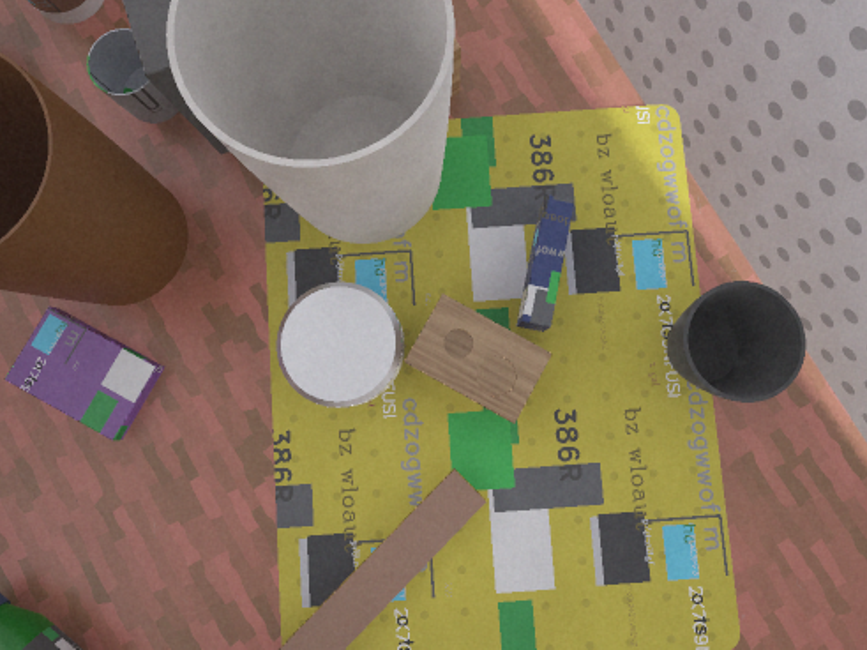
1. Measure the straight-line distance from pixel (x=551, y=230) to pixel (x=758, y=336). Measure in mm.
Around 159 millimeters
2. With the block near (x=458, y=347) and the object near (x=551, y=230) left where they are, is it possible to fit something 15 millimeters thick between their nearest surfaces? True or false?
False
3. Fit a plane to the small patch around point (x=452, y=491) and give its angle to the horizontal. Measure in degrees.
Around 0 degrees
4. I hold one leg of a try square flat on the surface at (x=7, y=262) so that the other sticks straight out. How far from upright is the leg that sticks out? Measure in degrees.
Around 89 degrees
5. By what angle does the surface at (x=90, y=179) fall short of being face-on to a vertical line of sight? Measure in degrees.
Around 89 degrees
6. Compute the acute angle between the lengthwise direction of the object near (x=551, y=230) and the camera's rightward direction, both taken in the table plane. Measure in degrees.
Around 78 degrees
